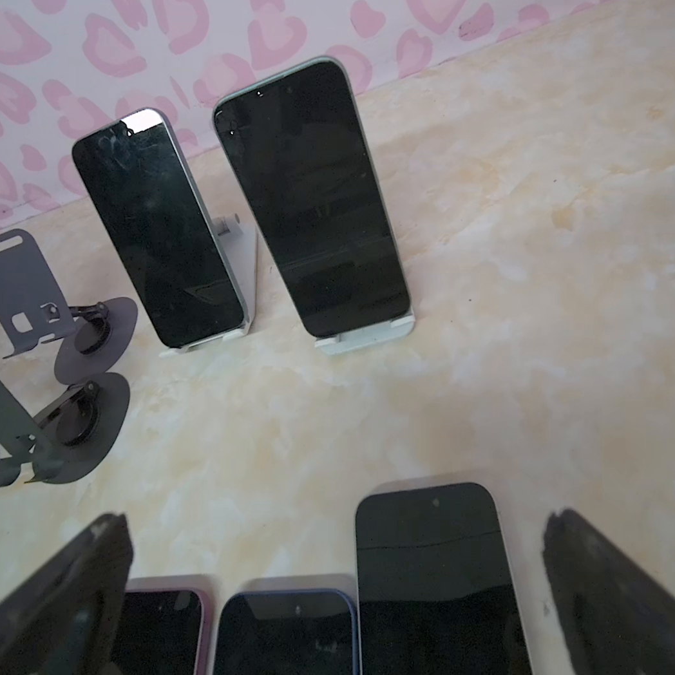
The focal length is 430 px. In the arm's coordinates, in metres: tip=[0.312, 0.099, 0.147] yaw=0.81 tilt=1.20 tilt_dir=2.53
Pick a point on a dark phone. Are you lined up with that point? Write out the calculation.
Dark phone: pixel (437, 601)
Where the gripper would land if it went straight down: (439, 612)
Offset right in the image ≈ 0.000 m
Offset up in the image ≈ 0.004 m
Image right, in the arm's axes = (cos(yaw), sin(yaw)) = (cos(0.81), sin(0.81)) = (0.689, 0.724)
Image up, in the arm's axes = (-sin(yaw), cos(yaw)) = (-0.724, 0.689)
Move = offset right * image right + offset up * image up = 0.000 * (0.689, 0.724) + 0.004 * (-0.724, 0.689) = (-0.003, 0.003) m
Target = tip + move = (0.312, 0.099) + (-0.003, 0.003) = (0.309, 0.102) m
Length of the move = sqrt((-0.003)^2 + 0.003^2) = 0.004 m
Lined up (within 0.02 m)? 0.004 < 0.02, so yes
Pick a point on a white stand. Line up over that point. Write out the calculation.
White stand: pixel (390, 330)
Where the gripper would land if it went straight down: (439, 612)
Offset right in the image ≈ -0.009 m
Offset up in the image ≈ 0.140 m
Image right, in the arm's axes = (cos(yaw), sin(yaw)) = (cos(0.81), sin(0.81)) = (0.689, 0.724)
Image up, in the arm's axes = (-sin(yaw), cos(yaw)) = (-0.724, 0.689)
Move = offset right * image right + offset up * image up = -0.009 * (0.689, 0.724) + 0.140 * (-0.724, 0.689) = (-0.108, 0.090) m
Target = tip + move = (0.312, 0.099) + (-0.108, 0.090) = (0.204, 0.189) m
Length of the move = sqrt((-0.108)^2 + 0.090^2) = 0.141 m
Lined up to begin with (within 0.02 m)? 0.141 >= 0.02, so no
